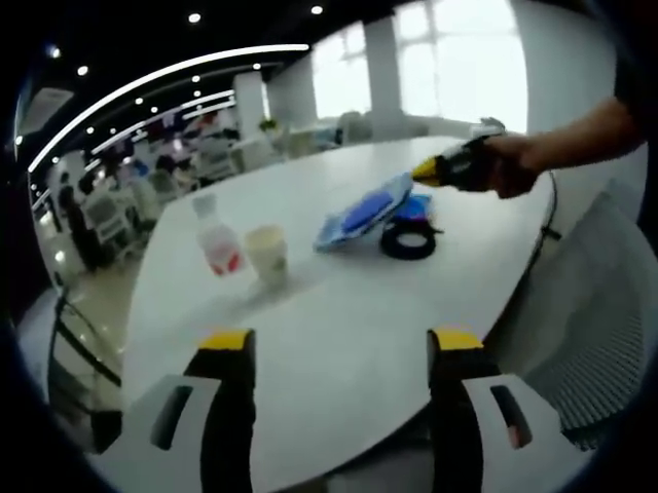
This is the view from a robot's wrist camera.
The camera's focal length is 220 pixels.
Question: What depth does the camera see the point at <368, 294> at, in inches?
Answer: 12.3 inches from the camera.

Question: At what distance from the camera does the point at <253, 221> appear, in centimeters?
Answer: The camera is 54.9 centimeters from the point at <253, 221>.

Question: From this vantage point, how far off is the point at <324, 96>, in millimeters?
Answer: About 3819 millimeters from the camera.

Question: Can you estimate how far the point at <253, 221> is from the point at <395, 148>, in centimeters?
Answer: They're about 103.0 centimeters apart.

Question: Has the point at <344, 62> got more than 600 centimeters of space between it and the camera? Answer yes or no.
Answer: no

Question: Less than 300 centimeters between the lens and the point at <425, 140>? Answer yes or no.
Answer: yes

